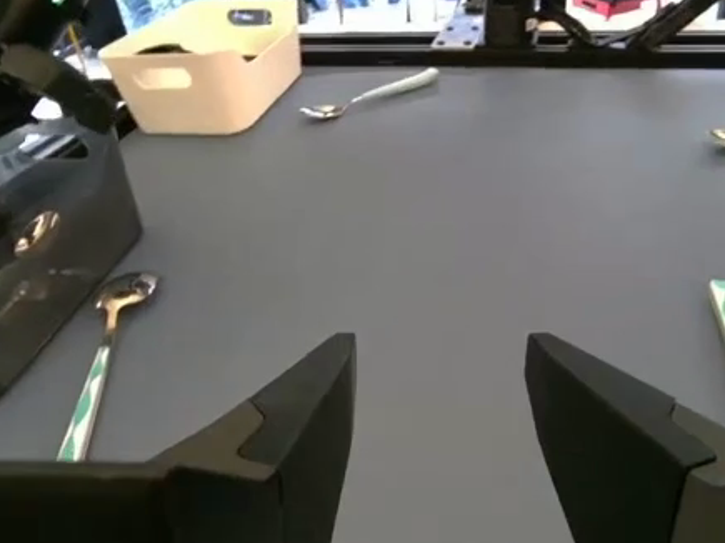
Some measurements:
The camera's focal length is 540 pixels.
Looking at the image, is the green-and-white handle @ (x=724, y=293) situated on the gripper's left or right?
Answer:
Right.
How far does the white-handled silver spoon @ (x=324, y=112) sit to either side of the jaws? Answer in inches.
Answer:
Left: 2.9 inches.
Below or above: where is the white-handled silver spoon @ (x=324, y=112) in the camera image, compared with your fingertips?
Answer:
Above.
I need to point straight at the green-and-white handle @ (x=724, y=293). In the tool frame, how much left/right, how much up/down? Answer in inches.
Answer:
Right: 6.6 inches, down: 2.3 inches.
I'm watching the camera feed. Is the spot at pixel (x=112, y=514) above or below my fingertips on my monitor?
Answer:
Below.
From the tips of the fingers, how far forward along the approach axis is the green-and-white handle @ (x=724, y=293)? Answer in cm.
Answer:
Approx. 16.7 centimeters.
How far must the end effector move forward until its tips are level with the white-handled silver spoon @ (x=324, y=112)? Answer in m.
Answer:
Approx. 0.442 meters.
